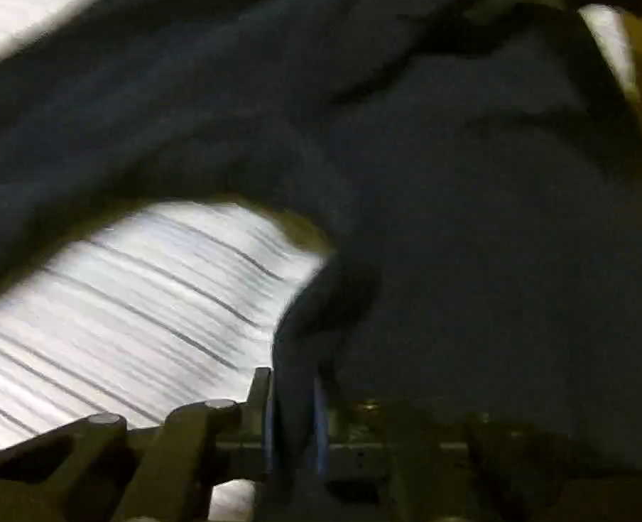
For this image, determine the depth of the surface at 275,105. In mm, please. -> That's 227 mm.
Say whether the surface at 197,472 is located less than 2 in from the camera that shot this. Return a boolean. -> false
